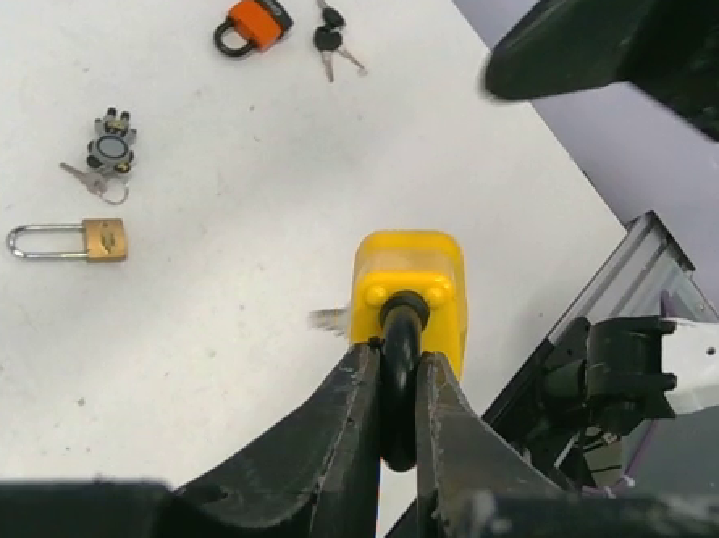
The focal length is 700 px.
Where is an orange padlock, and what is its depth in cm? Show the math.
Pixel: (259, 21)
Edges: (224, 54), (277, 2)
Apparent span = √((277 - 224)² + (54 - 2)²) = 74 px
Actual span ≈ 6.8 cm
Distance = focal length × actual span / apparent span = 700 × 6.8 / 74 = 64.3 cm
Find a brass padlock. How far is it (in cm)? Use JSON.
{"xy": [107, 241], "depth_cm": 49.4}
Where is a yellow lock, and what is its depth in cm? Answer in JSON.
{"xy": [411, 260], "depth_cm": 16.1}
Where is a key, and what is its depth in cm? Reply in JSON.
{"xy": [330, 13], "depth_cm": 68.1}
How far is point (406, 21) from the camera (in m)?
0.745
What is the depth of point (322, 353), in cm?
56.5
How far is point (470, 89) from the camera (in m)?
0.766
